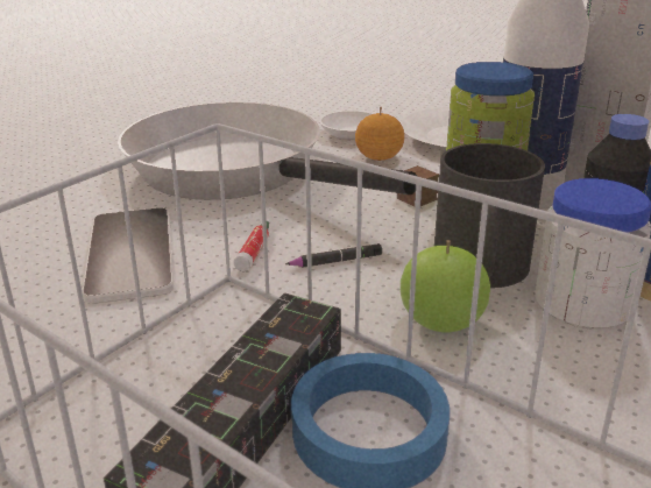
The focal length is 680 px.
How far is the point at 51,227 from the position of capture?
2.250ft

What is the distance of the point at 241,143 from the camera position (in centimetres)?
88.2

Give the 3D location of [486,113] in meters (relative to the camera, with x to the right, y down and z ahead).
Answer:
(0.145, -0.118, 0.612)

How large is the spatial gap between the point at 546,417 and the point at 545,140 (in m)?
0.327

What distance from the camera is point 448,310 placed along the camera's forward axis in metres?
0.498

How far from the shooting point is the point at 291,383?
0.438 metres

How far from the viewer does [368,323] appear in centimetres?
54.2

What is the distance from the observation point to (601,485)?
1.330 ft

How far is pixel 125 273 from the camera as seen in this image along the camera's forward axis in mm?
593

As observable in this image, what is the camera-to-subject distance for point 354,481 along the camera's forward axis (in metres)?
0.395

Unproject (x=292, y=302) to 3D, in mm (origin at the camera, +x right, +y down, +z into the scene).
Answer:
(-24, 42, 498)

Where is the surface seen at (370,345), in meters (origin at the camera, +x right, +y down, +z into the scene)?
(0.034, 0.076, 0.518)

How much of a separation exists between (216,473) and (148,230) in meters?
0.344

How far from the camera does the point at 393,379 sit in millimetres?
463

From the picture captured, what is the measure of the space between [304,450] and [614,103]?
1.603 feet

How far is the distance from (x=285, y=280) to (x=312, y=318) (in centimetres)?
12.2
